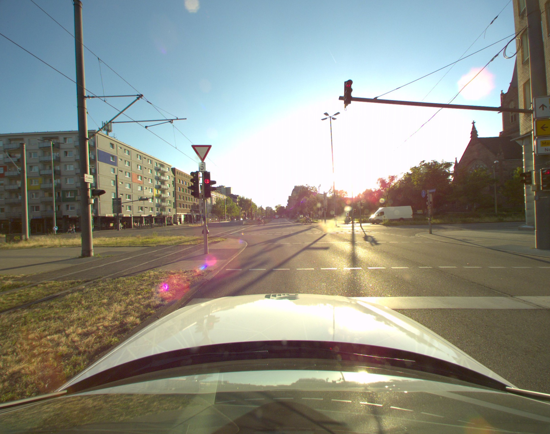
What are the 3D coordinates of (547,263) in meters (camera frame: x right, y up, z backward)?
(8.17, -1.45, -6.25)

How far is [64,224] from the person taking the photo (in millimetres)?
43386

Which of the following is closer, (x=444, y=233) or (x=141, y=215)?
(x=444, y=233)

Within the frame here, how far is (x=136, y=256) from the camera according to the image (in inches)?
366

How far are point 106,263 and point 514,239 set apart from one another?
18818 millimetres

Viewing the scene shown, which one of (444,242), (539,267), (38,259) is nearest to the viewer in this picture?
(539,267)

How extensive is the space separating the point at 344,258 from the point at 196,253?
20.4 feet

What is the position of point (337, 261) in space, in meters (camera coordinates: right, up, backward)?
(1.97, -1.53, -6.97)

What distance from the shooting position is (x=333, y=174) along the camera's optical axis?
88.5ft

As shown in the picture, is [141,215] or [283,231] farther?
[141,215]

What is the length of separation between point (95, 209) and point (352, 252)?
5450 cm

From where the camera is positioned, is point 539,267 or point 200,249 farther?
point 200,249

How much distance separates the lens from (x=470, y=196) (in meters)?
41.3

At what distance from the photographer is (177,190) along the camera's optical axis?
7611 cm

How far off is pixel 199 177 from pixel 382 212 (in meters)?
33.4

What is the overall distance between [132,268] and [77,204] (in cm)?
5235

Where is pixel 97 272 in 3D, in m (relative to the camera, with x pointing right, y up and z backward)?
(-5.62, -1.73, -6.38)

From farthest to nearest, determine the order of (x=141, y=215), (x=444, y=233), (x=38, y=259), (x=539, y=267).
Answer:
(x=141, y=215) > (x=444, y=233) > (x=38, y=259) > (x=539, y=267)

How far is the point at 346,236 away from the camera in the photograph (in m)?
14.7

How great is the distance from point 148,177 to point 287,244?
207ft

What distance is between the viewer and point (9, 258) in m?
8.95

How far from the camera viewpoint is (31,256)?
29.9 feet

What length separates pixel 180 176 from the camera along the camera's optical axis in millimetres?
78633
